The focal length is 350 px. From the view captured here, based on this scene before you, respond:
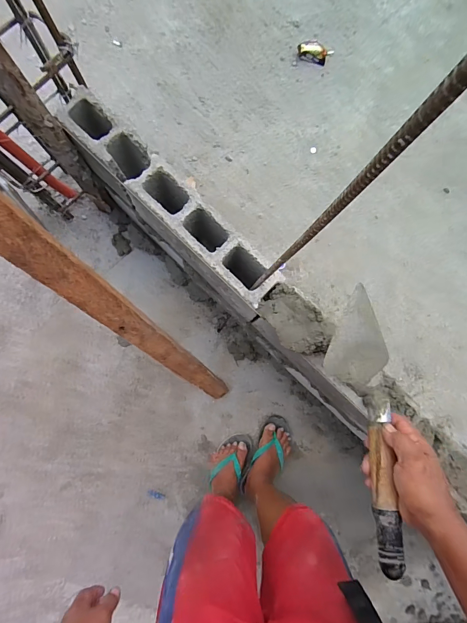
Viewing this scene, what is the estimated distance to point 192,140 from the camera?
4.016 feet

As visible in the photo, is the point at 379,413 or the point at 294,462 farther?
the point at 294,462

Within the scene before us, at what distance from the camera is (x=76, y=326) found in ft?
3.704

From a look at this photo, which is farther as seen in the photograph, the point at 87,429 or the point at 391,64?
the point at 391,64

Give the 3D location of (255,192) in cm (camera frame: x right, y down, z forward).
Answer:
(7.9, -42.5, 123.5)

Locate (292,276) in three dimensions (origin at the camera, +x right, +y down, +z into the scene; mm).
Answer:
(204, -120, 1201)

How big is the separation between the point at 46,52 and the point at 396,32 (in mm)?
1384

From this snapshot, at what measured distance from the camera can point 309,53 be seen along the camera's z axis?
128.8cm

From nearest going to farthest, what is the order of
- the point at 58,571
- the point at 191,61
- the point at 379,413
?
the point at 379,413 < the point at 58,571 < the point at 191,61

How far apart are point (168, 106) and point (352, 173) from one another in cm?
70.3

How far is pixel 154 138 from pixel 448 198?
106.9 cm

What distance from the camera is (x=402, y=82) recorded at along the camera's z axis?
141.8 cm

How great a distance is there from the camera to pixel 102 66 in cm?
124.6

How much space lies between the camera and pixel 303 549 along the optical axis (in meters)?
0.597

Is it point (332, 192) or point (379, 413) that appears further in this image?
point (332, 192)

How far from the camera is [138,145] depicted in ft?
2.455

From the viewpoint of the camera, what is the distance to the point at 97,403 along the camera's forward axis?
110.7 cm

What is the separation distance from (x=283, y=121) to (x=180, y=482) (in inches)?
50.89

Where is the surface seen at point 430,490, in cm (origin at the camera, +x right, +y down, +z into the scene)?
(21.3, 19.4, 37.6)

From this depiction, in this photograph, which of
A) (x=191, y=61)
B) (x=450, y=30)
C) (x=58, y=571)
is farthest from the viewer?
(x=450, y=30)

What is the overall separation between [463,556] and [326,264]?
94.6 centimetres

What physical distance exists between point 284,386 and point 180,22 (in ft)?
4.495

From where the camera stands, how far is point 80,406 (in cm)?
110.9
